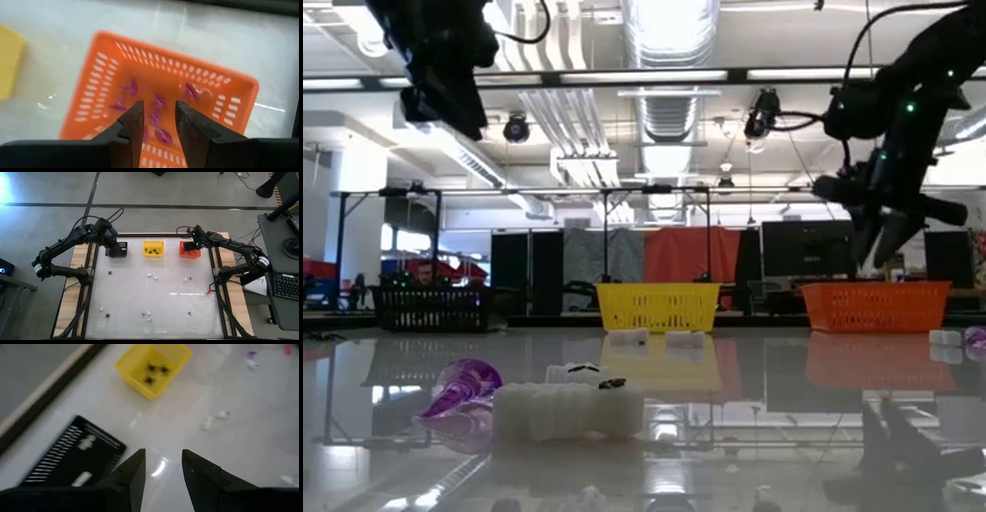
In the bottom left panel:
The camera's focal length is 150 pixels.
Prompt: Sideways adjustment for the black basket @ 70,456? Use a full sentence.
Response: The left/right gap between the gripper fingers and the black basket @ 70,456 measures 170 mm to the left.

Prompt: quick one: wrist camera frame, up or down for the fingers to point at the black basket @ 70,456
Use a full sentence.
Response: Aiming the end effector at the black basket @ 70,456 requires, in the camera image, a move down.

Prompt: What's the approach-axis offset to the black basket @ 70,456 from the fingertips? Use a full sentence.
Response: In the pointing direction, the distance still to close between the jaws and the black basket @ 70,456 is 164 mm.

